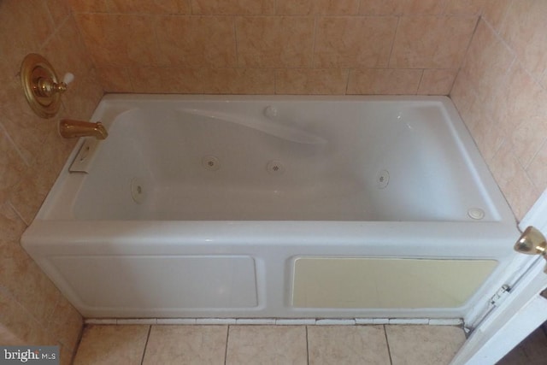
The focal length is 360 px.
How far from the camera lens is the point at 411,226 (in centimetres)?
107

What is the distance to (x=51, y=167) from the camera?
1.17 m

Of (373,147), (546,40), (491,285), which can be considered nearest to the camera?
(546,40)

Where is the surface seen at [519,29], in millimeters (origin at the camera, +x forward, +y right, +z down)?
(1090, 750, -467)

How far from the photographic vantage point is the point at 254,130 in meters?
1.59

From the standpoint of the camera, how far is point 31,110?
108 cm

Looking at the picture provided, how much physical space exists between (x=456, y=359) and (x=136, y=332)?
3.75 feet

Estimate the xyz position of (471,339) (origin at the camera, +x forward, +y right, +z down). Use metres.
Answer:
(1.11, 0.61, 0.49)

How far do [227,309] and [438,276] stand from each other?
75 cm

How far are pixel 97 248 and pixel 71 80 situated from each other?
1.84 feet

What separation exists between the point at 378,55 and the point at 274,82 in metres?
0.43

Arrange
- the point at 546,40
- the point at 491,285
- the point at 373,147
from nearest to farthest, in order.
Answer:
the point at 546,40
the point at 491,285
the point at 373,147

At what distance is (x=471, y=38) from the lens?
4.50 feet

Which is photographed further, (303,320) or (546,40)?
(303,320)

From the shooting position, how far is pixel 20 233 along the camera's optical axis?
3.37ft

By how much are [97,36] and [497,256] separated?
1593mm

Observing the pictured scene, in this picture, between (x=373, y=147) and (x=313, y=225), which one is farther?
(x=373, y=147)

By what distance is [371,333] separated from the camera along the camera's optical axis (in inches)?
53.2

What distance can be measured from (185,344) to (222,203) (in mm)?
618

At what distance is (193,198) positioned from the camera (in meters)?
1.69

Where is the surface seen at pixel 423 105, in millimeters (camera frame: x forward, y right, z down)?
(1508, 634, -325)

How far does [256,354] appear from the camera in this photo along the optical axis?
4.27ft

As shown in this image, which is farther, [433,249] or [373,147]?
[373,147]
